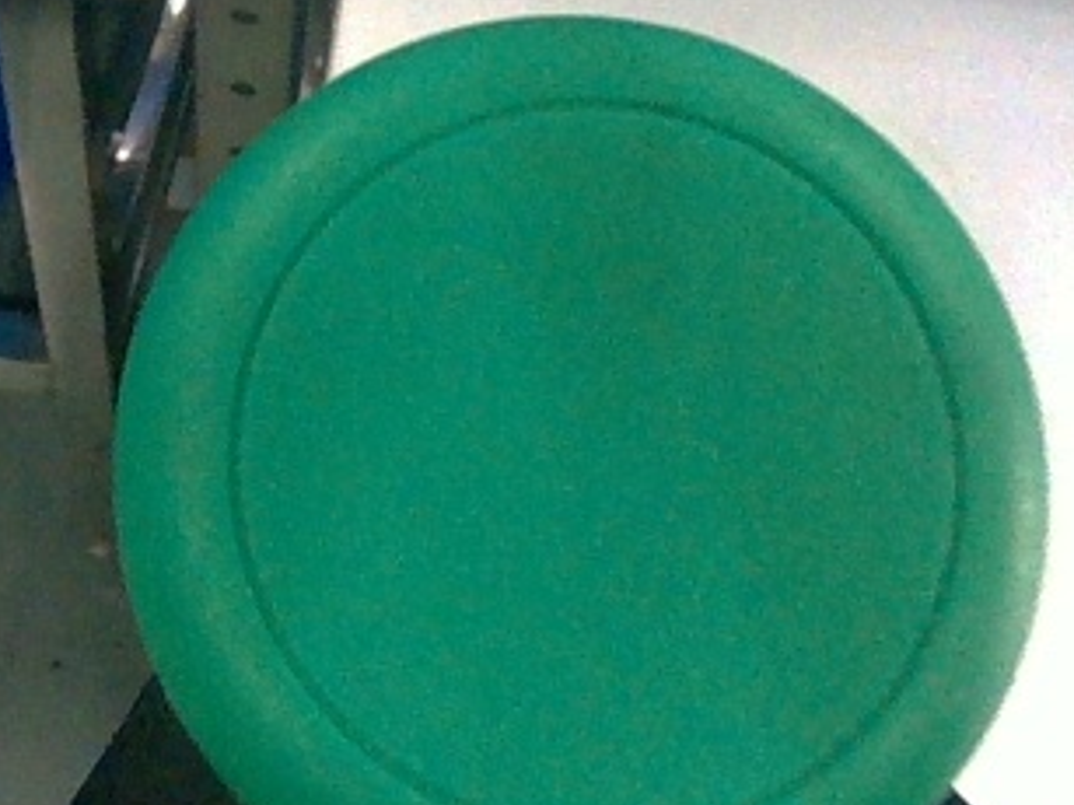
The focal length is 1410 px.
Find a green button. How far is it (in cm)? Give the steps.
Pixel: (582, 446)
Opposite edges: (120, 484), (1040, 484)
Apparent size = 1040 - 120 = 920 px
Actual size: about 4.1 cm
Depth = focal length * actual size / apparent size = 1410 * 4.1 / 920 = 6.3 cm
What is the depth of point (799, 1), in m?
0.410
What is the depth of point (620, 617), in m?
0.063
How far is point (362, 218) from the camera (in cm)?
6.3
